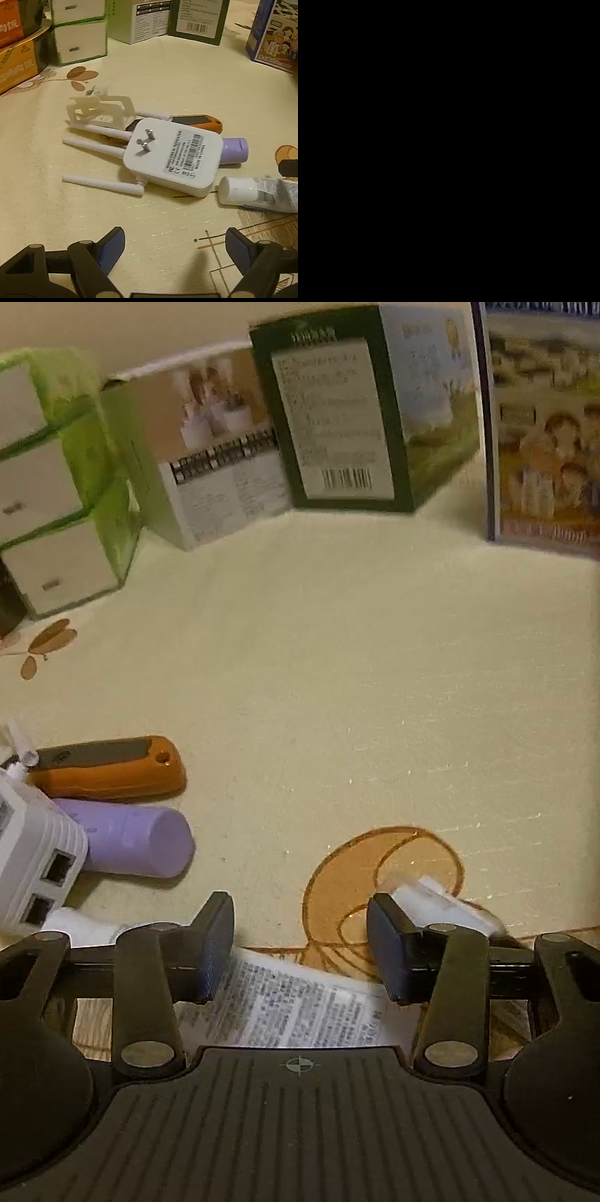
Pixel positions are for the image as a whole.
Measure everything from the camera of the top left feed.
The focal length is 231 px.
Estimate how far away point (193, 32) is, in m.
0.474
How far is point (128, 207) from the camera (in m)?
0.214
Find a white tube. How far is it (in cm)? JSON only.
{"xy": [269, 192], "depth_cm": 22.4}
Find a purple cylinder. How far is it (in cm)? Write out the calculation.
Position in the image: (233, 150)
Edges: (234, 138), (234, 164)
Apparent size = 164 − 138 = 26 px
True size ≈ 2.9 cm
Distance from the camera = focal length × true size ÷ apparent size = 231 × 2.9 ÷ 26 = 25.8 cm
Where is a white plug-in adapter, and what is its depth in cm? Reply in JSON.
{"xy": [173, 156], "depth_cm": 20.7}
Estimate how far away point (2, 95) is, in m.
0.297
